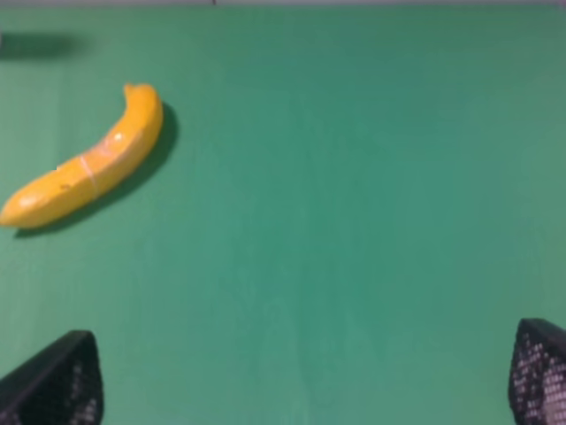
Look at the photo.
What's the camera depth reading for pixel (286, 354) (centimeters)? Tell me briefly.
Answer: The camera sees pixel (286, 354) at a depth of 39.5 centimeters.
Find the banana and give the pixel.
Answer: (89, 169)
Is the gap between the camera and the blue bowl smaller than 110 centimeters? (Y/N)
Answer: I don't see a blue bowl.
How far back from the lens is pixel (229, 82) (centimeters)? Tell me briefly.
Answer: The camera is separated from pixel (229, 82) by 59.3 centimeters.
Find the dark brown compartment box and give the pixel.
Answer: The camera can't see the dark brown compartment box from here.
